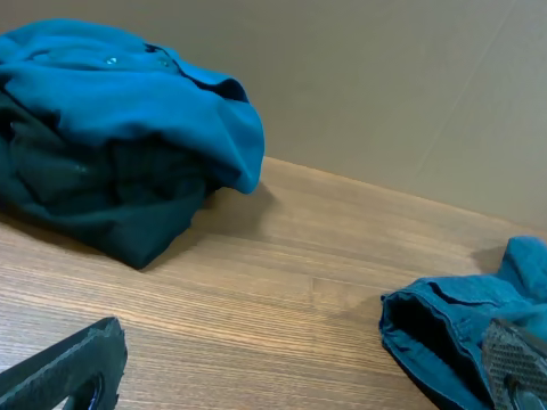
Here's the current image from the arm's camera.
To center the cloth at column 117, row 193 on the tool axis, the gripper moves 166 millimeters left and 60 millimeters down.
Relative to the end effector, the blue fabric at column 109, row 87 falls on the left.
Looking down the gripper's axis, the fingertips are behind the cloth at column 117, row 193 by 224 millimeters.
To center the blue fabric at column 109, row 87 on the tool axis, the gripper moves 172 millimeters left and 24 millimeters up.
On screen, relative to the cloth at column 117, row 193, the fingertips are lower.
